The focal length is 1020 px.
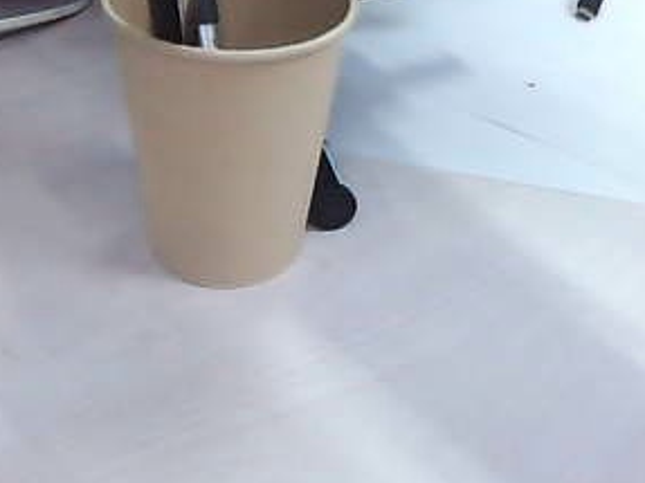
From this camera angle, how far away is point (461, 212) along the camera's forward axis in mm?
377

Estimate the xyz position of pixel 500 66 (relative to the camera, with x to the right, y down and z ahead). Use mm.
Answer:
(83, -82, 470)

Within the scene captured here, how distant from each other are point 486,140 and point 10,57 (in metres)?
0.209

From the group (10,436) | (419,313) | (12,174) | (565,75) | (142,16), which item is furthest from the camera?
(565,75)

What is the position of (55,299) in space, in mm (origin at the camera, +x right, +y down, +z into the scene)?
(-83, 18, 326)

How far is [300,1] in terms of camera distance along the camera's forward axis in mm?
327

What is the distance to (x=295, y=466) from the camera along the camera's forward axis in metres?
0.283

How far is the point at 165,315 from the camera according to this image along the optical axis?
0.324 m

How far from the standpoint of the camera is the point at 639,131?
432 millimetres

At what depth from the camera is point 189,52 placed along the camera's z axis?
0.907 feet

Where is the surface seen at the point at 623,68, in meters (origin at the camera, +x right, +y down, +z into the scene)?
(0.144, -0.082, 0.476)

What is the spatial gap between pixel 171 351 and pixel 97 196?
8.3cm

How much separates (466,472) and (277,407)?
56 mm

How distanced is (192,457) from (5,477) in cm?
4.7

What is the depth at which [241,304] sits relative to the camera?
0.330m

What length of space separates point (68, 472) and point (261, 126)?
0.106m

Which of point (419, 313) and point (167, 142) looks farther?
point (419, 313)

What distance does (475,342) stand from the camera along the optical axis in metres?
0.324

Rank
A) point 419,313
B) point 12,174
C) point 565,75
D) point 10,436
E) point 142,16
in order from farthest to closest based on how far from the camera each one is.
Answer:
point 565,75 → point 12,174 → point 419,313 → point 142,16 → point 10,436

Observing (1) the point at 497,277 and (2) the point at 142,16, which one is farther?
(1) the point at 497,277

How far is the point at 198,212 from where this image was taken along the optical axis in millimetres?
316

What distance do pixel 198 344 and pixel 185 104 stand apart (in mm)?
75
